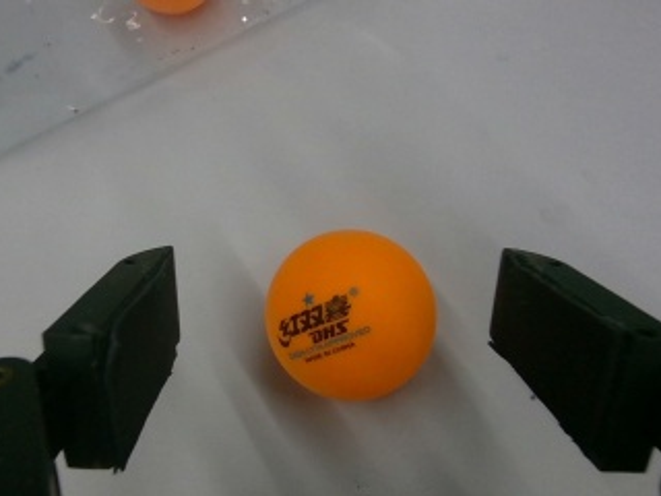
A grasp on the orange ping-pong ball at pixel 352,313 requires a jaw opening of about 4 centimeters.
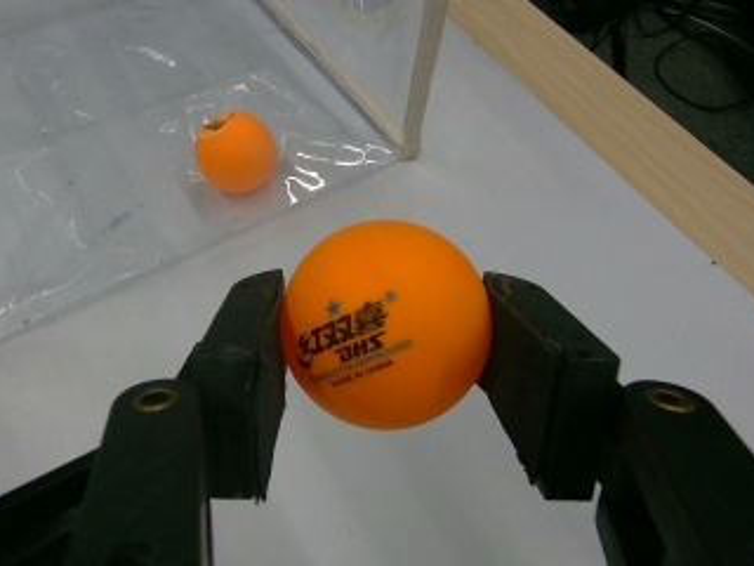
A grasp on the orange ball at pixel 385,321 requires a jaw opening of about 3 centimeters.
